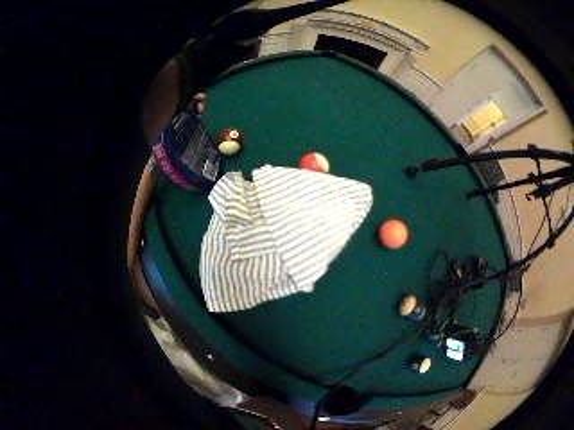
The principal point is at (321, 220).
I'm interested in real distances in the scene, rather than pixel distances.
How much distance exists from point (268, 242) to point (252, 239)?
0.097 ft

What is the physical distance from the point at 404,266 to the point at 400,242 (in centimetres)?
8.8

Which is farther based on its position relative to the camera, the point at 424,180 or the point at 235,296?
the point at 424,180

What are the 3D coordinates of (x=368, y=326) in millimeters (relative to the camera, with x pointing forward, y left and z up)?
(231, -102, -231)

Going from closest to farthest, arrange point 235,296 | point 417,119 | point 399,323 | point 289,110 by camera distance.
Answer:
point 235,296, point 399,323, point 289,110, point 417,119

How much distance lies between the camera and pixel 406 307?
0.732 ft

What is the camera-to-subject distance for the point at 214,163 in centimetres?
21.2

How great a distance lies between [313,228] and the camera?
0.206 m

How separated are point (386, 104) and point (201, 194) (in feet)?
2.506

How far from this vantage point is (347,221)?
0.226 m

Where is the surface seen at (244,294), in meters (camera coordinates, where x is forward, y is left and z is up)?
(0.193, 0.131, -0.129)

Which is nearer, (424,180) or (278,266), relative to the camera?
(278,266)

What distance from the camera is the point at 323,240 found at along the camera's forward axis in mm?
207

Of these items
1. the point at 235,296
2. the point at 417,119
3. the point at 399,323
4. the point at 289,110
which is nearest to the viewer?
the point at 235,296

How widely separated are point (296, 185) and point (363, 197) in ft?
0.386

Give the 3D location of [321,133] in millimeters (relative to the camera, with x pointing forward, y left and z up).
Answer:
(321, -2, 229)

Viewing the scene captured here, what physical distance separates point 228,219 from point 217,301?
15.1 centimetres

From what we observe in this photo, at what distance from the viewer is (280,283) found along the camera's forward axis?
0.213 meters

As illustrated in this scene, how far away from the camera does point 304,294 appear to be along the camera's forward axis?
0.228m

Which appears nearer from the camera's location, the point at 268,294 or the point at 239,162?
the point at 268,294

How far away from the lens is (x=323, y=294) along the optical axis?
236 mm

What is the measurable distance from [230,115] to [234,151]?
19.5cm

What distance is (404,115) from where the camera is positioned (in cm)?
46.3
